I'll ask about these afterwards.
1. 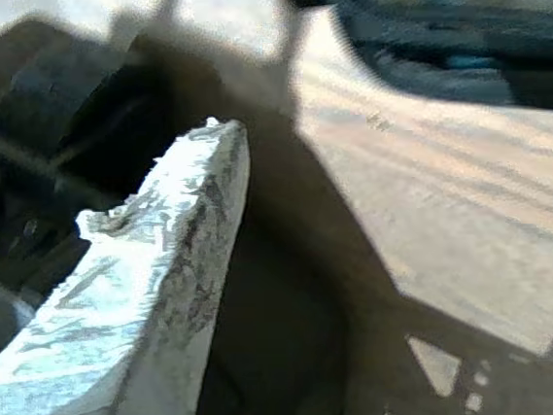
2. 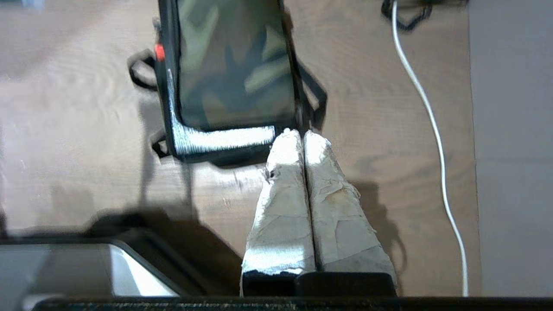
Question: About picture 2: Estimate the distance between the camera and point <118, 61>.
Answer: 24.1 in

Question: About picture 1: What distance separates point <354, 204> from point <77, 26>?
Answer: 11.0 in

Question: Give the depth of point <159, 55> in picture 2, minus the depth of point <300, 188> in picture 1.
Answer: -3.4 in

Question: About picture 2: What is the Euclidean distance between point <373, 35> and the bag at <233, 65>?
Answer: 13.4 in

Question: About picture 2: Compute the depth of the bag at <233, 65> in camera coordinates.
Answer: 16.6 in

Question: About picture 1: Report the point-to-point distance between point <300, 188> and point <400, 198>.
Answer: 3.7 in

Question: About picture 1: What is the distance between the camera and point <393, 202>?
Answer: 20.4 in

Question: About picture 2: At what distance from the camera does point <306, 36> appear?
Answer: 23.5 in

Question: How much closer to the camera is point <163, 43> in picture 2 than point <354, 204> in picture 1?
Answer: 3.5 in

